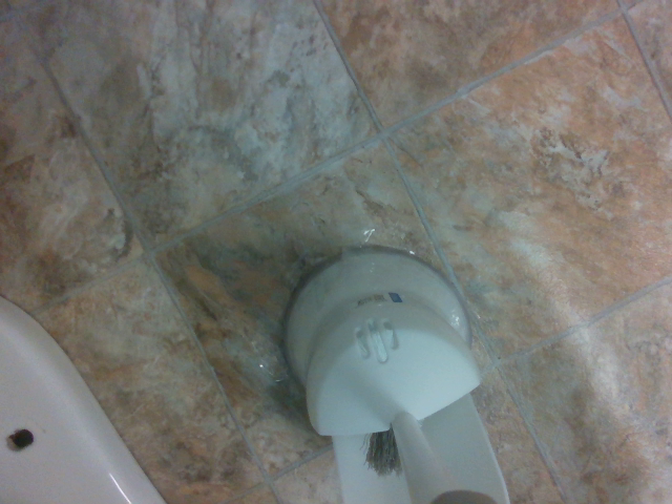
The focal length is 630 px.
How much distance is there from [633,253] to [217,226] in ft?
1.02

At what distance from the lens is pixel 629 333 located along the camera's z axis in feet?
1.58

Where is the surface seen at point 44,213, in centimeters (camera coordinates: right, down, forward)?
(-21.6, -2.3, 47.4)

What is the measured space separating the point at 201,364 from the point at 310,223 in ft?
0.45

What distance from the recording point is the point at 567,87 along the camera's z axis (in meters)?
0.47

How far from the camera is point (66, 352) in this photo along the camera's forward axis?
487mm

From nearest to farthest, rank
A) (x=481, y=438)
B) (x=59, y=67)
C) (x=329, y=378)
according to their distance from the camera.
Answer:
(x=329, y=378) < (x=481, y=438) < (x=59, y=67)

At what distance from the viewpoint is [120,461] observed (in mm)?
479

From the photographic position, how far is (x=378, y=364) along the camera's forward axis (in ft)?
1.02

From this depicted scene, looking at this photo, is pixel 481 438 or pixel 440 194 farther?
pixel 440 194

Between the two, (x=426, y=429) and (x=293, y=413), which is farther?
(x=293, y=413)

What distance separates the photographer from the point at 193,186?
474 mm

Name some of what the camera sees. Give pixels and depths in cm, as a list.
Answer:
- small white brush holder (379, 351): 31.4 cm

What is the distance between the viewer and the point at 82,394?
18.84 inches

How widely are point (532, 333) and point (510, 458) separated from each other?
3.91 inches

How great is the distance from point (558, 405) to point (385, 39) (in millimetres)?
303

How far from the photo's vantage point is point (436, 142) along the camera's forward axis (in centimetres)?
47.0

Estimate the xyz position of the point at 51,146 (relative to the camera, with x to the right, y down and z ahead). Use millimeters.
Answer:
(-208, -72, 469)
